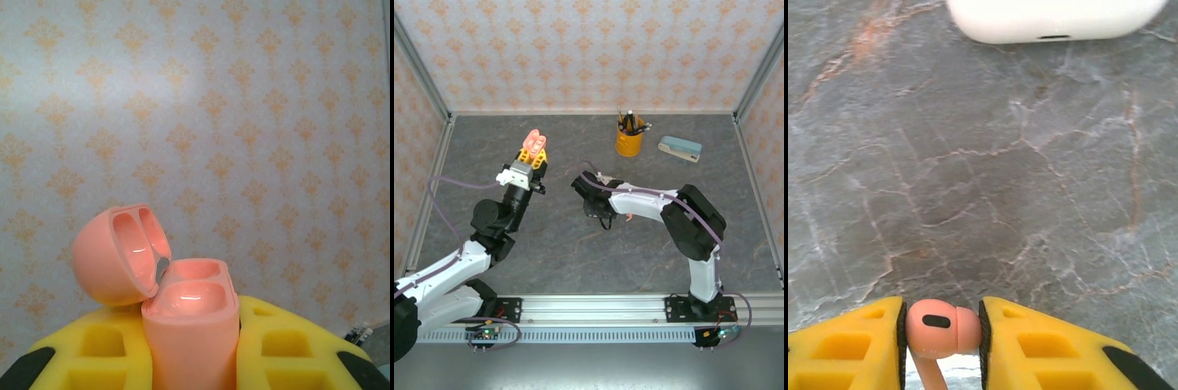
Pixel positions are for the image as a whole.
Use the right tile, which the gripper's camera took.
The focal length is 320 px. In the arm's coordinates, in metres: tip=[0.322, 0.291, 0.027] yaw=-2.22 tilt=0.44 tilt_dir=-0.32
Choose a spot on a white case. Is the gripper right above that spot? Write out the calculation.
White case: pixel (1055, 18)
Going straight down, the gripper lands at: (945, 311)
Gap right in the image ≈ 0.030 m
Gap up in the image ≈ 0.080 m
Image right, in the arm's axes = (cos(yaw), sin(yaw)) = (cos(-2.22), sin(-2.22)) = (-0.605, -0.797)
Image up, in the arm's axes = (-sin(yaw), cos(yaw)) = (0.797, -0.605)
Move = gap right × image right + gap up × image up = 0.030 × (-0.605, -0.797) + 0.080 × (0.797, -0.605) = (0.046, -0.072) m
Goal = tip + move = (0.322, 0.291) + (0.046, -0.072) = (0.368, 0.219) m
Length of the move = √(0.046² + (-0.072)²) = 0.085 m
Lined up (within 0.02 m)? 0.085 ≥ 0.02, so no
